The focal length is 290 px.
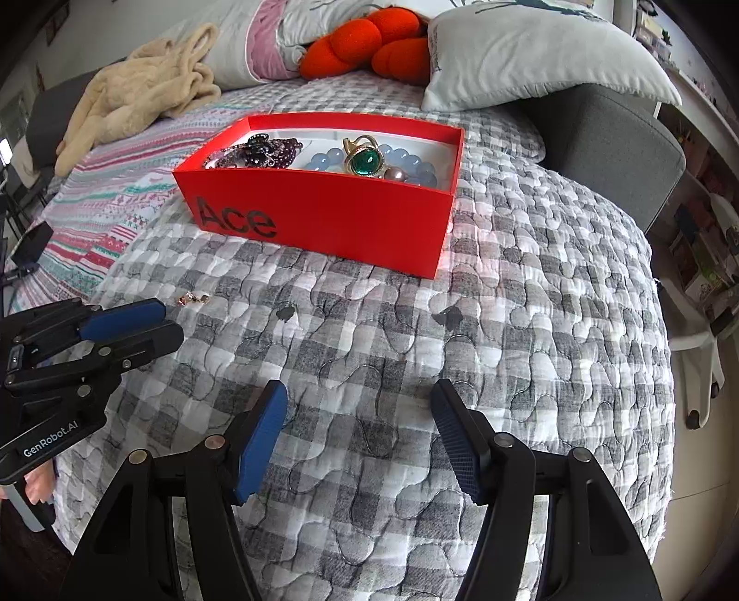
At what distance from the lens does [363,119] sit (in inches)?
6.65

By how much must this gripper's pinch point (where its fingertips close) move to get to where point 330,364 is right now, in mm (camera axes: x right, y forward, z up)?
(-15, 2, 12)

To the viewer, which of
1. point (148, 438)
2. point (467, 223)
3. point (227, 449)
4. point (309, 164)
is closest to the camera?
point (227, 449)

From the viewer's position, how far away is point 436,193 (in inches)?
4.29

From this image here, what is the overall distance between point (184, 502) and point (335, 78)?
0.77 m

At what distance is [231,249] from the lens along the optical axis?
177 mm

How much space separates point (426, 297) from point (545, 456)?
102 mm

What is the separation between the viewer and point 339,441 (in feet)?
0.37

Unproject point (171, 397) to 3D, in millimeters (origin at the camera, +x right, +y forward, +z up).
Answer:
(-100, 120, -45)

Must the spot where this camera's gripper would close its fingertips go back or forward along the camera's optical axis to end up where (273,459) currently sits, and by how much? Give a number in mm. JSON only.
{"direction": "back", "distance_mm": 23}

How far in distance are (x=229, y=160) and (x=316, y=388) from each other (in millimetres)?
173

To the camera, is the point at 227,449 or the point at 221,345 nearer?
the point at 227,449

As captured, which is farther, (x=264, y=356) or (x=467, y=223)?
(x=467, y=223)

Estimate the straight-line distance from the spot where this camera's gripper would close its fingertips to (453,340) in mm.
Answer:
50

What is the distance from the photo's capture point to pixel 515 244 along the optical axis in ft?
0.57

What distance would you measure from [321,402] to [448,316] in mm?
77

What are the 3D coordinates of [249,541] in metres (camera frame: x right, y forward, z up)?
(-0.048, 0.084, -0.098)

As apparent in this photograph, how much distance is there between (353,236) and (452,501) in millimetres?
137

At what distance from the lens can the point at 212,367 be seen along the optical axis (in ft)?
0.43

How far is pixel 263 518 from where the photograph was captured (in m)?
0.09

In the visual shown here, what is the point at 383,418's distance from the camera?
4.60 inches

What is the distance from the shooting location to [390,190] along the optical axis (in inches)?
4.53

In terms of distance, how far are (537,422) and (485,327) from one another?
0.06 m

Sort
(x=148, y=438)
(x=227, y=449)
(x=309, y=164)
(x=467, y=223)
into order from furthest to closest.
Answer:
(x=467, y=223), (x=309, y=164), (x=148, y=438), (x=227, y=449)

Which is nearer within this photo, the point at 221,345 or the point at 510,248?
the point at 221,345

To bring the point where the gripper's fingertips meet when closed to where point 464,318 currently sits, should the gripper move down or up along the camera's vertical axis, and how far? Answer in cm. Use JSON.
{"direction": "up", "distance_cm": 3.3}

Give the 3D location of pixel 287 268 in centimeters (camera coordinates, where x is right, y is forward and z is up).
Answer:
(-4.4, 16.6, 2.7)
